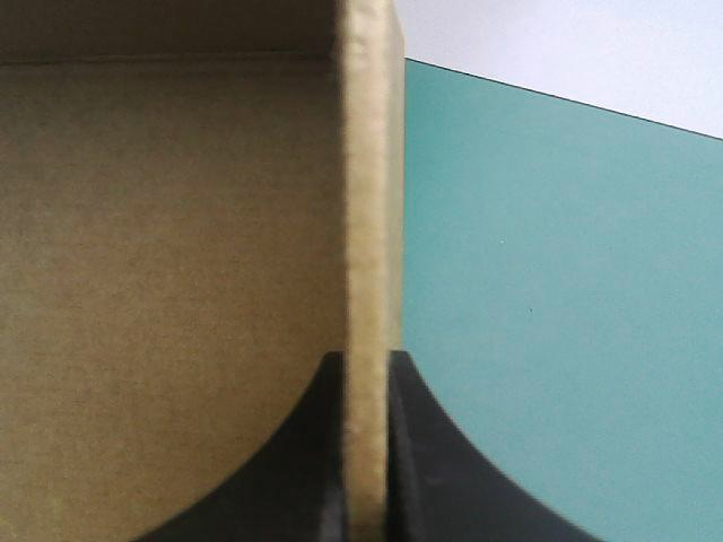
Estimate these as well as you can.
Prompt: What's the range from the camera to the surface at [468, 343]? No need to be exact.
Response: 44 cm

Prompt: how far behind the surface at [212, 517], depth-wise, is the surface at [706, 315]? No need to be exact.
Response: 38 cm

Prompt: Is the surface at [272, 130] less than 30 cm out from the lens?
Response: yes

Prompt: Guess how far the surface at [221, 112] is from the lens. No need to be exact.
Response: 16 cm

